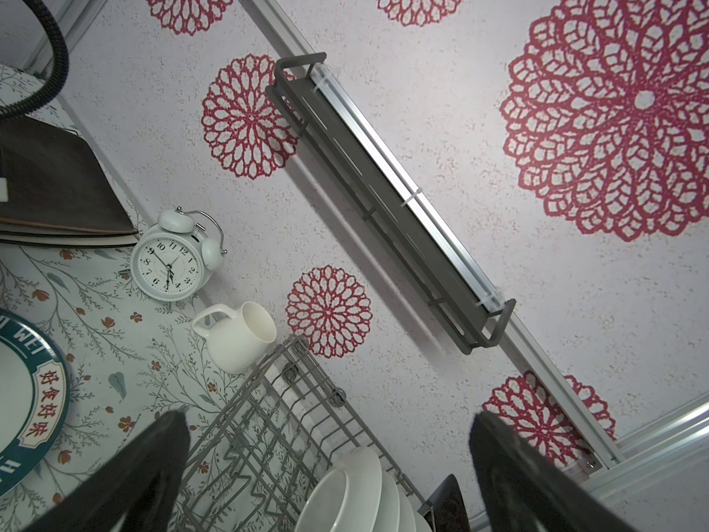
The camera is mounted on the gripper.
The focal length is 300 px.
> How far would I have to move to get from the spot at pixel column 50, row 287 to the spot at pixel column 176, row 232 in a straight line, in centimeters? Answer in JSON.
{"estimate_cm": 15.4}
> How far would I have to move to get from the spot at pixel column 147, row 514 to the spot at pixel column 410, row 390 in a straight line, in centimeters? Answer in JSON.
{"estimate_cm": 55.4}
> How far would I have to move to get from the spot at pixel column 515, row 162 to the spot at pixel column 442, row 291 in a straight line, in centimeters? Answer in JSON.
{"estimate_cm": 25.1}
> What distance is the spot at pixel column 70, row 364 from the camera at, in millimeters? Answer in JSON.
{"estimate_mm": 306}
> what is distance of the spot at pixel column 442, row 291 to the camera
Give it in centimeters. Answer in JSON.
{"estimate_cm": 41.4}
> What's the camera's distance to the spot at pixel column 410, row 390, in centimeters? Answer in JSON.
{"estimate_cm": 58.2}
